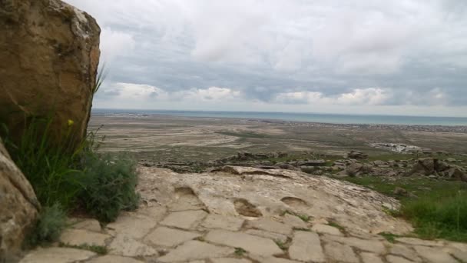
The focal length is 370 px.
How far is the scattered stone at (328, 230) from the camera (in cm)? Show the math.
Endpoints: (311, 228), (341, 233)
Physical size ≈ 35.8 cm
Apparent size = √((341 − 311)² + (233 − 228)²) = 30 px
Depth = focal length × physical size ÷ apparent size = 370 × 35.8 ÷ 30 = 441.5 cm
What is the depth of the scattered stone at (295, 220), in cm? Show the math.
Endpoints: (283, 217), (308, 227)
Physical size ≈ 32.2 cm
Apparent size = √((308 − 283)² + (227 − 217)²) = 27 px
Depth = focal length × physical size ÷ apparent size = 370 × 32.2 ÷ 27 = 441.3 cm
